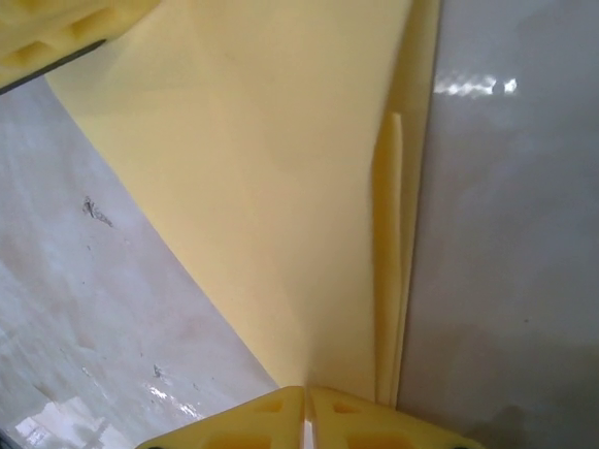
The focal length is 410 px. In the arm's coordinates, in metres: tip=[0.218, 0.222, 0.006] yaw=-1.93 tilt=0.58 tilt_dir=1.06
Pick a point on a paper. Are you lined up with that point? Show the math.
Paper: at (233, 114)
Spot straight below the gripper: (314, 402)
Gap right in the picture ≈ -0.015 m
Gap up in the picture ≈ 0.064 m
Picture right, in the arm's axes = (cos(yaw), sin(yaw)) = (cos(-1.93), sin(-1.93)) = (-0.352, -0.936)
Picture up, in the arm's axes = (-sin(yaw), cos(yaw)) = (0.936, -0.352)
Move = gap right × picture right + gap up × picture up = -0.015 × (-0.352, -0.936) + 0.064 × (0.936, -0.352) = (0.065, -0.008) m
New position = tip + move = (0.218, 0.222) + (0.065, -0.008) = (0.283, 0.214) m
Distance to move = √(0.065² + (-0.008)²) = 0.065 m
Lined up (within 0.02 m)? 0.065 ≥ 0.02, so no
